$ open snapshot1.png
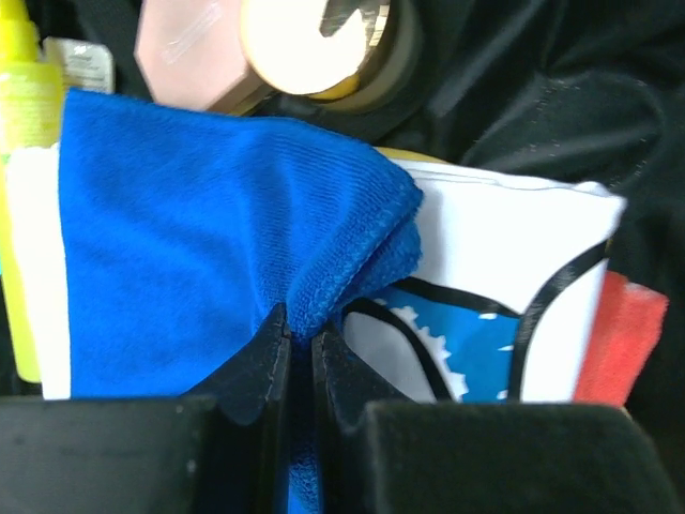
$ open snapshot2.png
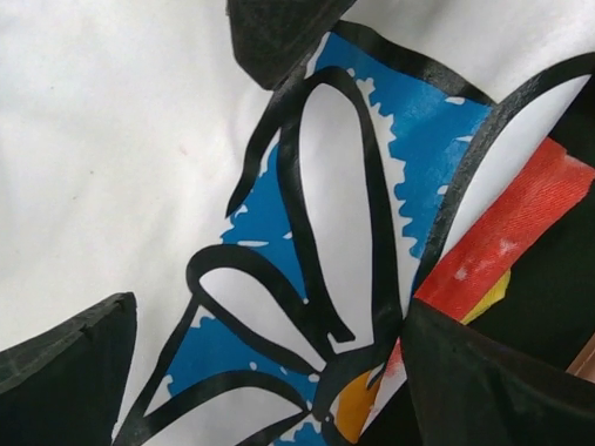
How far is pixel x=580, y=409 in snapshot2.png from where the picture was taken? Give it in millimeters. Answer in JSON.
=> {"result_mm": 71}
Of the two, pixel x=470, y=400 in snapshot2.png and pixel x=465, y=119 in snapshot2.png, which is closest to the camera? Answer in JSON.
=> {"result": "pixel x=470, y=400 in snapshot2.png"}
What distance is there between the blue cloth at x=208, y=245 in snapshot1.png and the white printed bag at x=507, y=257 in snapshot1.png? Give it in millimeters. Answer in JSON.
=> {"result_mm": 98}
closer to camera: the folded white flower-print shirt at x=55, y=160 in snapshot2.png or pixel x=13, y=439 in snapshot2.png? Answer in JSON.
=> {"result": "pixel x=13, y=439 in snapshot2.png"}
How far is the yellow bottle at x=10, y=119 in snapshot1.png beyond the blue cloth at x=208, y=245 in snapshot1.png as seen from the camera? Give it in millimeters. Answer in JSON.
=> {"result_mm": 43}
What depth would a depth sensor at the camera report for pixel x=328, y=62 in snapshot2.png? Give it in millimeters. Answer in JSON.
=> {"result_mm": 184}
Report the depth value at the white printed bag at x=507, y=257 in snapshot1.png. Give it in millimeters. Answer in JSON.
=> {"result_mm": 140}
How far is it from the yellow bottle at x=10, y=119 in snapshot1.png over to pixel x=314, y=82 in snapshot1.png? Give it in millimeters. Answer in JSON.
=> {"result_mm": 151}
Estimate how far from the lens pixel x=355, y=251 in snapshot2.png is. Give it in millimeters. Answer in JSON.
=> {"result_mm": 181}
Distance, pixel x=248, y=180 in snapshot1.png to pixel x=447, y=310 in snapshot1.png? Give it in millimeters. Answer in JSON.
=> {"result_mm": 76}
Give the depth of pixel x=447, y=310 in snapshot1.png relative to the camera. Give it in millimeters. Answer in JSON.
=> {"result_mm": 151}
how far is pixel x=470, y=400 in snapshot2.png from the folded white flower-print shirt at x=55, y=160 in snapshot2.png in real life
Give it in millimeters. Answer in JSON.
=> {"result_mm": 161}
